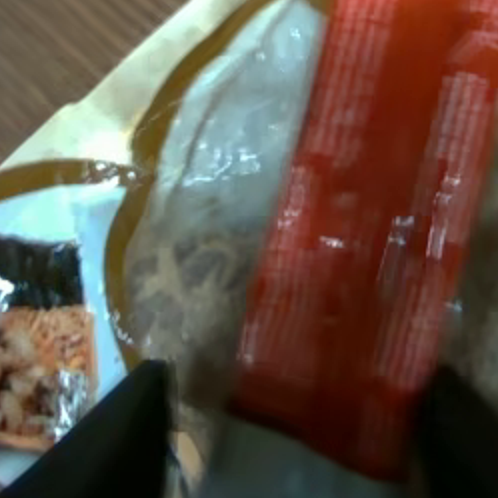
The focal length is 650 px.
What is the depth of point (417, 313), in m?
0.085
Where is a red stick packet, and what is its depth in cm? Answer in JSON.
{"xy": [375, 217], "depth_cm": 8.8}
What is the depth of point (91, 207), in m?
0.120
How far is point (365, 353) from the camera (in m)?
0.086
